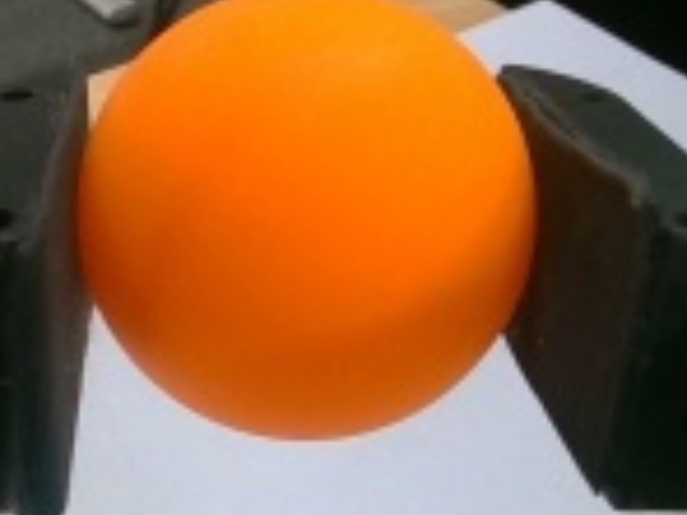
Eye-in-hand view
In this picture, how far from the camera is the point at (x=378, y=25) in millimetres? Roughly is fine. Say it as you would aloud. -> ninety-eight millimetres
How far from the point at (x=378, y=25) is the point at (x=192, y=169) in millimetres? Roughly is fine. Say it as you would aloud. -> twenty-three millimetres
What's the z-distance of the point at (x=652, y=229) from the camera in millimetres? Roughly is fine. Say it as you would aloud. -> eighty-five millimetres
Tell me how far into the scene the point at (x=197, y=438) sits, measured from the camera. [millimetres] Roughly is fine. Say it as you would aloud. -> three hundred seventy-two millimetres
